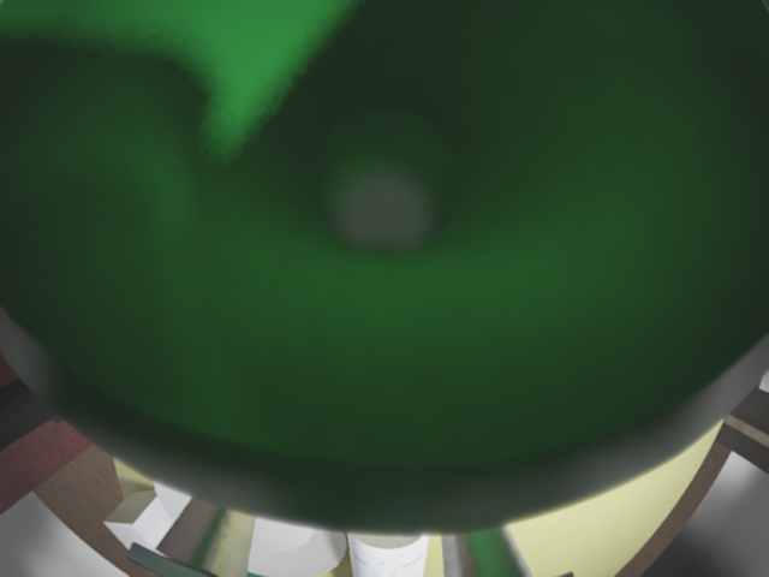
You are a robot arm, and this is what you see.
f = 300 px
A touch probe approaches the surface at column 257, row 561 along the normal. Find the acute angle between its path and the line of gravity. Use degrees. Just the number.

30

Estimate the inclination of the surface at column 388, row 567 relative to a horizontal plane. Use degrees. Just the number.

0

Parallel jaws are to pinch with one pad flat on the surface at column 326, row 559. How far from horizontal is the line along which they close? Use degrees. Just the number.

58

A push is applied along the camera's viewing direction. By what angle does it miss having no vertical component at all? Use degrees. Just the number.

84

